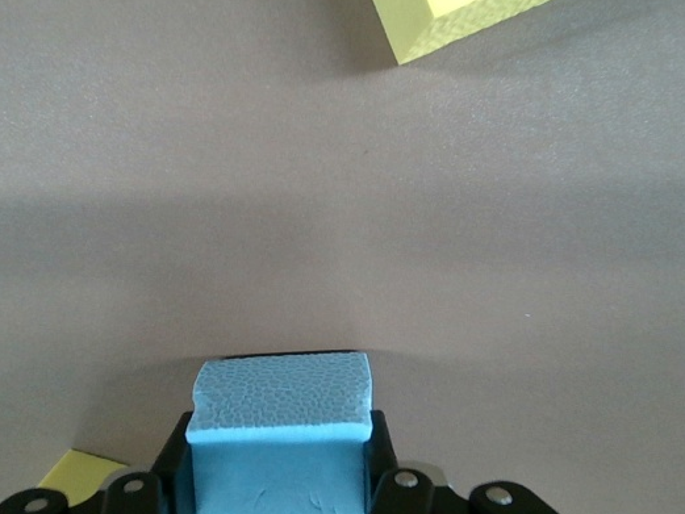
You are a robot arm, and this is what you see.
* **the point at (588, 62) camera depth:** 0.183 m
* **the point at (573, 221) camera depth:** 0.193 m
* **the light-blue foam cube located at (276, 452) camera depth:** 0.133 m
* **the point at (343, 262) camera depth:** 0.192 m
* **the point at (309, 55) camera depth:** 0.178 m
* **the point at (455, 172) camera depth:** 0.188 m
